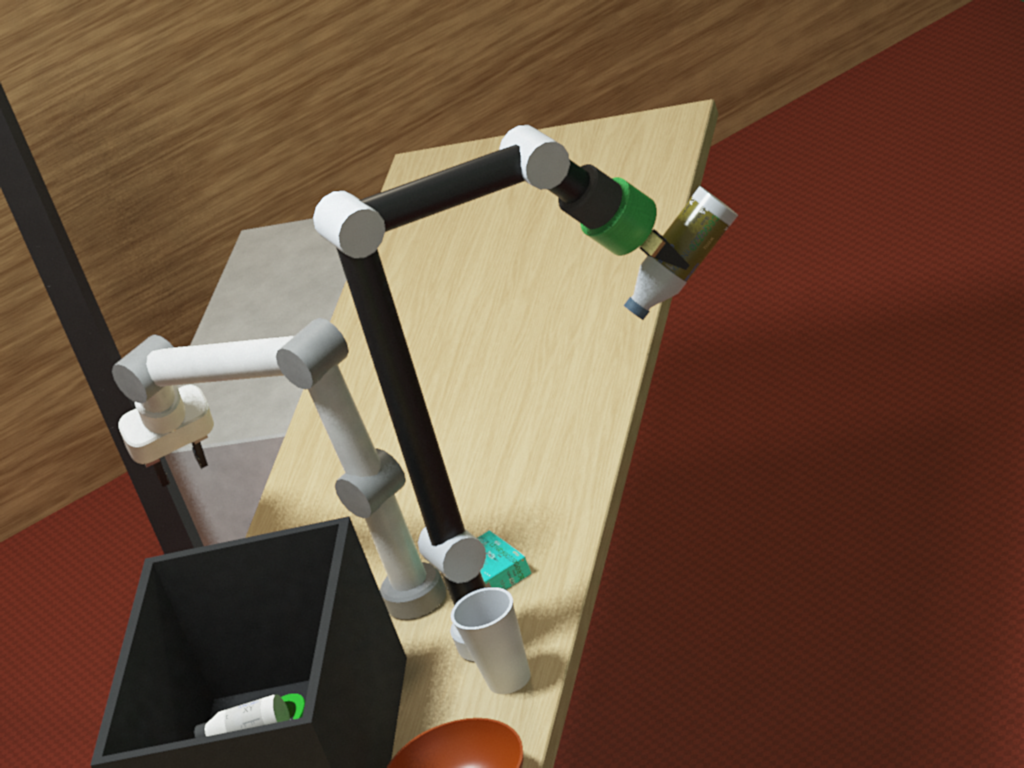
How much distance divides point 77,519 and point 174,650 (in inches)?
91.73

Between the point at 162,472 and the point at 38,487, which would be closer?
the point at 162,472

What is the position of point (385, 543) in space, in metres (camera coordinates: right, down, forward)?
(-0.154, 0.195, 4.139)

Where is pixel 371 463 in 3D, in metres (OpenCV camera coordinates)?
(-0.169, 0.096, 4.083)

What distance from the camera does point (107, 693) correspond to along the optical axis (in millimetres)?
5857

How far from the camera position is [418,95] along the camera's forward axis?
21.138ft

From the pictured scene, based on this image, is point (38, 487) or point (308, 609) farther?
point (38, 487)

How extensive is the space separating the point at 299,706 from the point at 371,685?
0.354 feet

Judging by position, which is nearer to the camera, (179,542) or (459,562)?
(459,562)

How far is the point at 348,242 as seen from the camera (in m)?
3.766

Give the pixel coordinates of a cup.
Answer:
(493, 638)

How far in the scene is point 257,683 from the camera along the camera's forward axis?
13.609 ft

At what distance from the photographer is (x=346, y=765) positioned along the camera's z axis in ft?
12.428

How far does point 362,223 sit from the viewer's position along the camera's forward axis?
3.766m

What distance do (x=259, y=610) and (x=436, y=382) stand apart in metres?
0.641

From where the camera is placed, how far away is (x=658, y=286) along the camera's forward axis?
13.153 feet

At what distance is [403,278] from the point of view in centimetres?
488.9

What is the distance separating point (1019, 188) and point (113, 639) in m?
1.869
